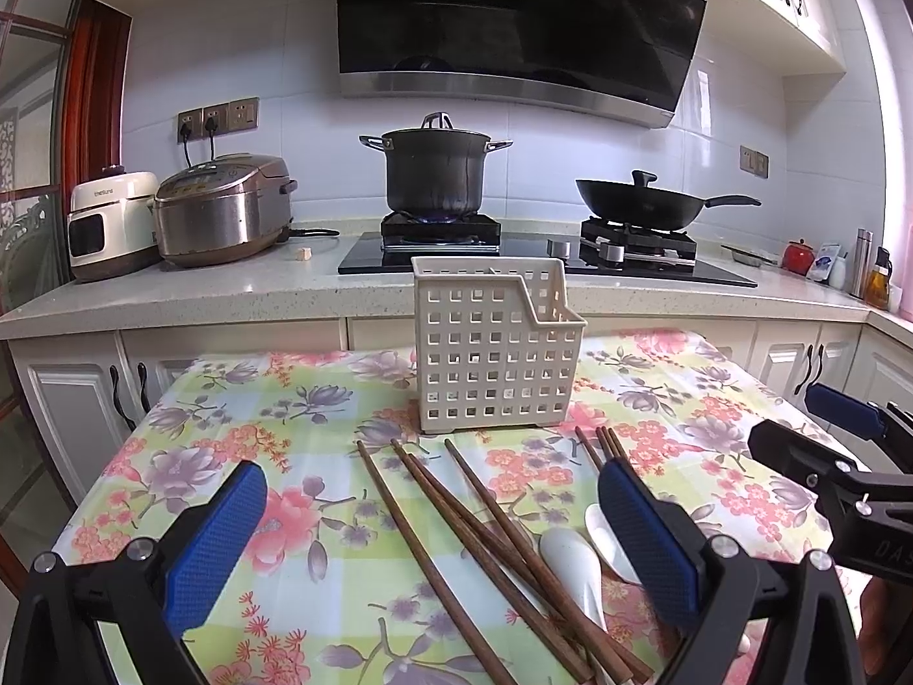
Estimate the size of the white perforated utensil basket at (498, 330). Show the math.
Physical size ≈ 16.3 cm
Edge pixels: (497, 257), (504, 426)
Size in the image = sqrt((504 - 497)^2 + (426 - 257)^2) = 169 px
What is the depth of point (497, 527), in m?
0.259
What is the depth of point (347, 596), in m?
0.203
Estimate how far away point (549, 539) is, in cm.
23.5
